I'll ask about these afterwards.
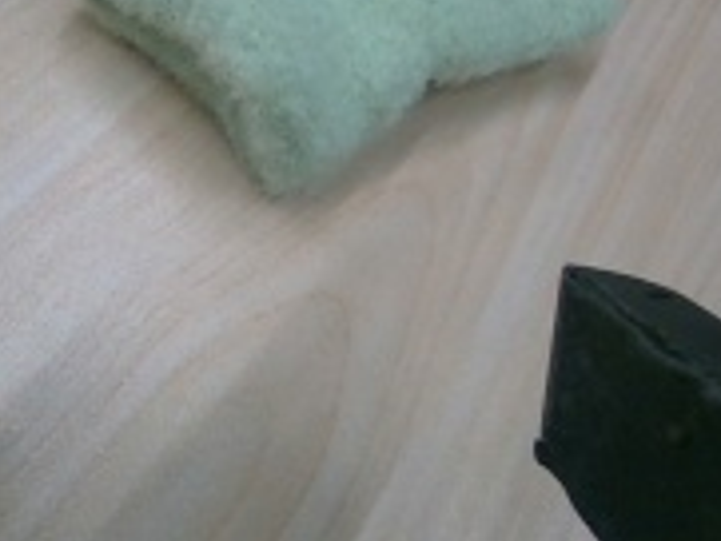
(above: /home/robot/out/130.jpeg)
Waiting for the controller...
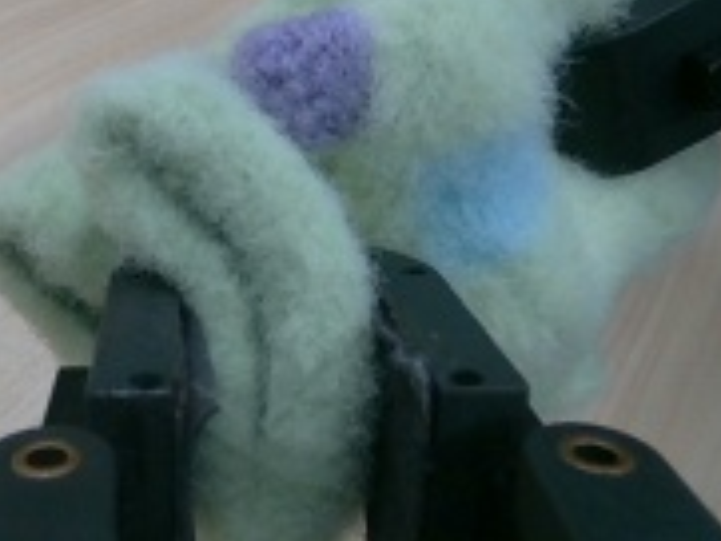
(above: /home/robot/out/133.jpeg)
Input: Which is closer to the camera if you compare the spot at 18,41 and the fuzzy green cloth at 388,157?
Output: fuzzy green cloth at 388,157
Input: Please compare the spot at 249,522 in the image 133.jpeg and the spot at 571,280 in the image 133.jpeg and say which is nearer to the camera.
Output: spot at 249,522 in the image 133.jpeg
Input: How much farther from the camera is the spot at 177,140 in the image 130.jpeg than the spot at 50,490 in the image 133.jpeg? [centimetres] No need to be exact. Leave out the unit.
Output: 8
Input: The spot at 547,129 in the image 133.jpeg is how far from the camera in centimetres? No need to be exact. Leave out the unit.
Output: 12
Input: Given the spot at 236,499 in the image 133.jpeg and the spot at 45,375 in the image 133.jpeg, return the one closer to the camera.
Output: spot at 236,499 in the image 133.jpeg
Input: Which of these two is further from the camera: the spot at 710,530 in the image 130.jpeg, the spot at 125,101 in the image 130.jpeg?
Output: spot at 125,101 in the image 130.jpeg
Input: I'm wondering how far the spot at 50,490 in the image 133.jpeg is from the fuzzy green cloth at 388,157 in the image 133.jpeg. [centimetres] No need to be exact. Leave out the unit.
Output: 6
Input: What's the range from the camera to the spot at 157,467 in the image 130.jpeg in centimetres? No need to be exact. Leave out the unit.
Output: 11
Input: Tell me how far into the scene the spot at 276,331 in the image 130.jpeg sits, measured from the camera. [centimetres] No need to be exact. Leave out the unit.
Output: 13
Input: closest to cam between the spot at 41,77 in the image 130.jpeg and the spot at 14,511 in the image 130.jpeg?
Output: spot at 14,511 in the image 130.jpeg
